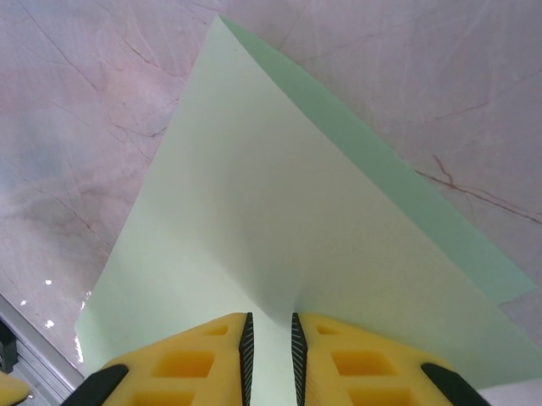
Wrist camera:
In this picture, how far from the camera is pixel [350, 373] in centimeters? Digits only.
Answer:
7.1
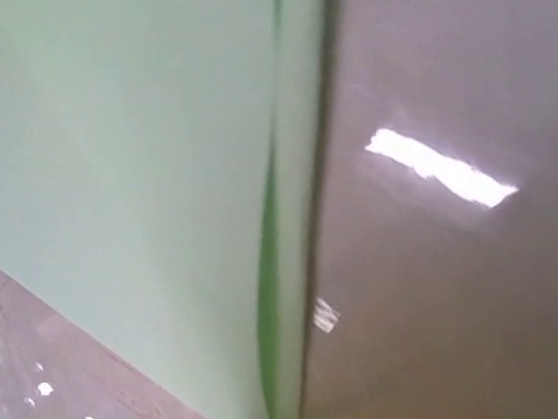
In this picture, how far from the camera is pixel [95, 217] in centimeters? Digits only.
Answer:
9.4
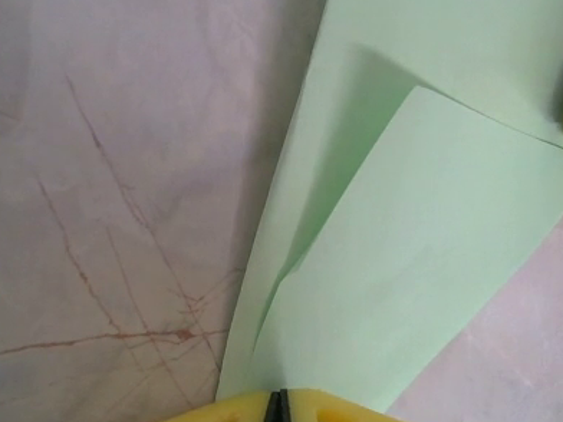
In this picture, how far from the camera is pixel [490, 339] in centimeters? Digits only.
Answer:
12.5
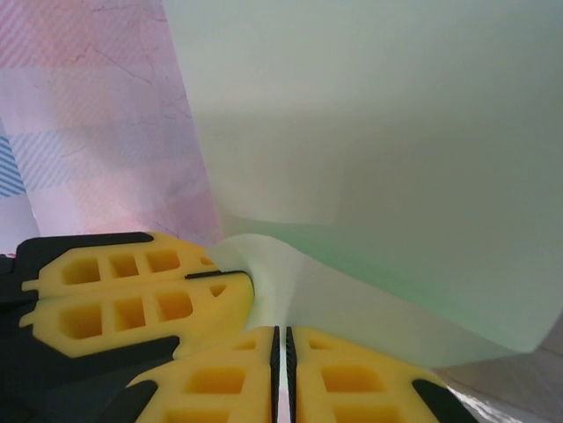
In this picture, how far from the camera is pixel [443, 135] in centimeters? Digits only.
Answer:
6.2
